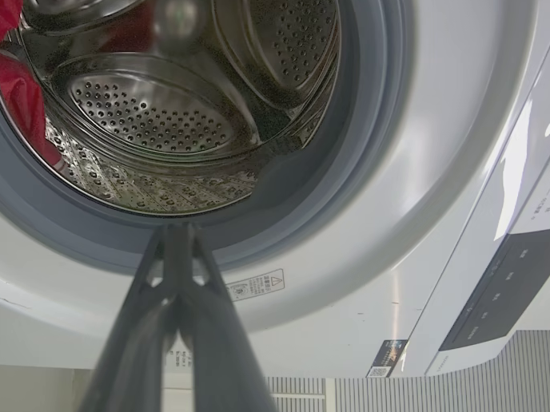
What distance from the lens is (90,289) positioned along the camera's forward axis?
36.7cm

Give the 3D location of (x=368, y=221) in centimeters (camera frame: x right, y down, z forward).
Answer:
(7.7, 1.4, 36.0)

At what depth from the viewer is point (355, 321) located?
40.6cm

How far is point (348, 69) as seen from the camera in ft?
0.959

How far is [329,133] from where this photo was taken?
1.073ft

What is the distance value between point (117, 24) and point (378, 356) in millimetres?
587

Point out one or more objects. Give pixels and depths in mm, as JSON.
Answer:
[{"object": "dark panel", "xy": [507, 286], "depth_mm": 421}]

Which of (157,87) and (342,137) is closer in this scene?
(342,137)

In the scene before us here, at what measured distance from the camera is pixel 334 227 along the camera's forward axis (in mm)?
361

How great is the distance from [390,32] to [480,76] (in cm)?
7.1

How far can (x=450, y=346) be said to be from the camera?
45.8cm

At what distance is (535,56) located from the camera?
0.948 ft

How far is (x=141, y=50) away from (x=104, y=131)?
0.537 feet

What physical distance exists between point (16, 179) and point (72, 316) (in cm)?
15.3

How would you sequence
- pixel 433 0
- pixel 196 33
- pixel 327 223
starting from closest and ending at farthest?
pixel 433 0 → pixel 327 223 → pixel 196 33

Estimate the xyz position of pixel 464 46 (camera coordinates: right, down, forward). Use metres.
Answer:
(0.122, -0.105, 0.291)

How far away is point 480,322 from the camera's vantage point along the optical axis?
446 mm
